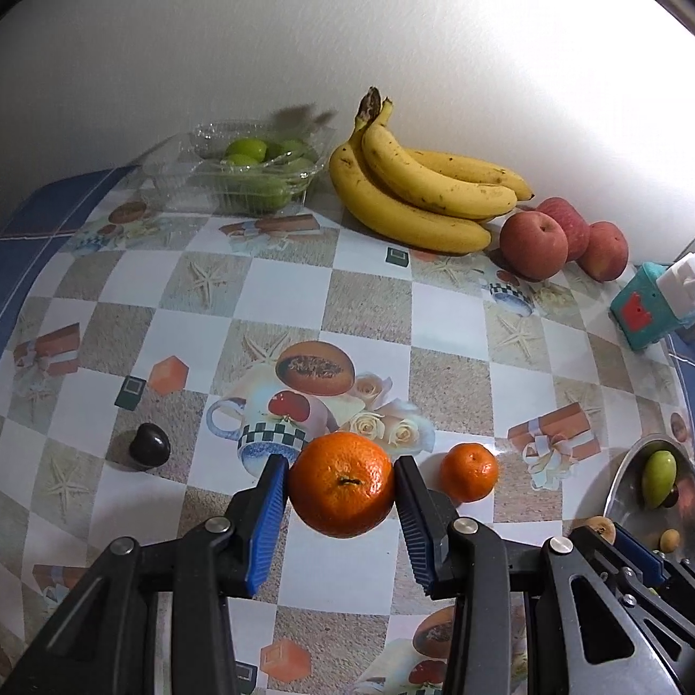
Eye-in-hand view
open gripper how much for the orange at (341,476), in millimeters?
36
